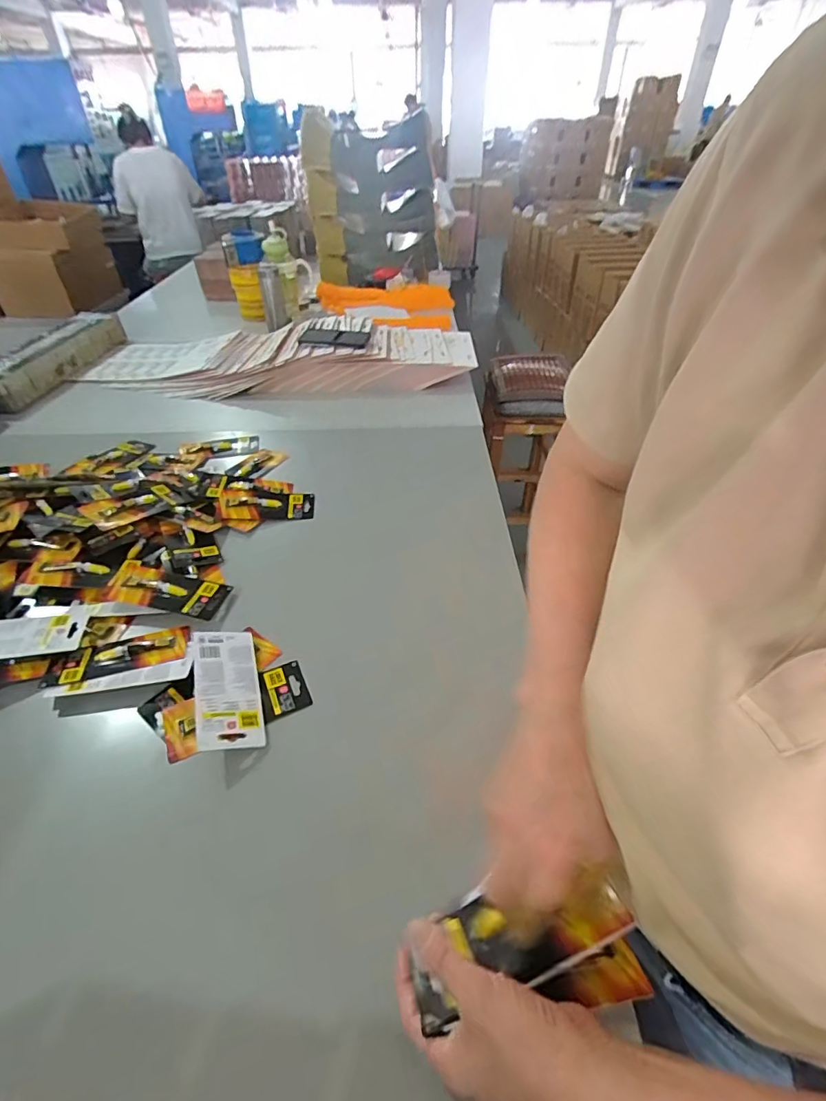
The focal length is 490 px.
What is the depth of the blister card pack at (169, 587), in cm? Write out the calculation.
Edge pixels: (113, 579), (224, 603)
True size: about 15.6 cm
Size in the image = sqrt((224 - 113)^2 + (603 - 579)^2) = 114 px
Distance from the camera = focal length * true size / size in the image = 490 * 15.6 / 114 = 67.1 cm
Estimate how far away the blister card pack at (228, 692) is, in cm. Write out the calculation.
Edge pixels: (225, 632), (231, 750)
True size: about 13.5 cm
Size in the image = sqrt((231 - 225)^2 + (750 - 632)^2) = 118 px
Distance from the camera = focal length * true size / size in the image = 490 * 13.5 / 118 = 56.1 cm
